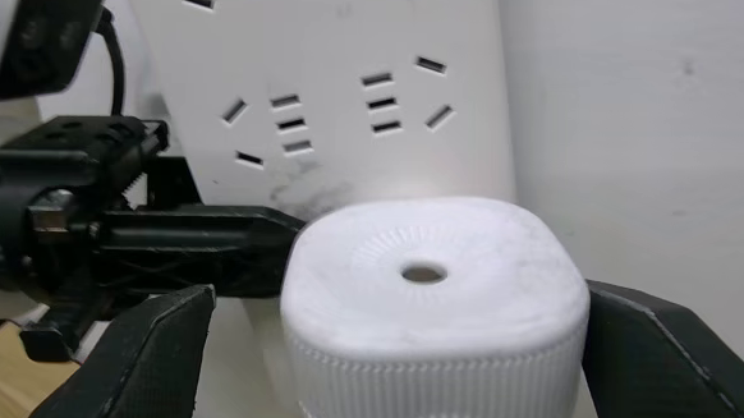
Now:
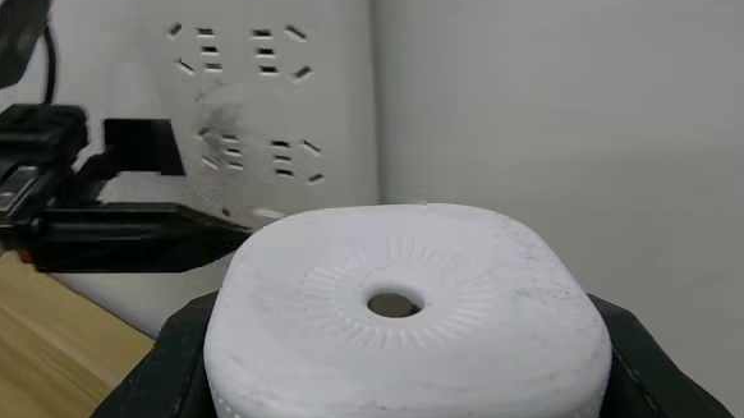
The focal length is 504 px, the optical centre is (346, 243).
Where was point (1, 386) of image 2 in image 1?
out of view
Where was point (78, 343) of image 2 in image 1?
hidden
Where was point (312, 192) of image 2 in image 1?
hidden
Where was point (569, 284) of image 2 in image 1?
on the gripper
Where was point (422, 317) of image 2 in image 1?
moved
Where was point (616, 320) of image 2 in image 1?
on the gripper
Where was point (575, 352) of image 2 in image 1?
on the gripper
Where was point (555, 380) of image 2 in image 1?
on the gripper
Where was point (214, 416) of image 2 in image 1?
on the gripper
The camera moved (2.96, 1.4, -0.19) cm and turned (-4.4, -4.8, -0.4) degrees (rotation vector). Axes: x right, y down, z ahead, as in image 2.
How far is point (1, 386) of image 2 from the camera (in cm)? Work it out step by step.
In image 1: out of view, so can't triangulate
Depth by eye ≈ 42.5 cm
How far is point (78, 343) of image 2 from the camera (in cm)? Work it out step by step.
In image 1: hidden, so can't triangulate
Depth by eye ≈ 45.7 cm
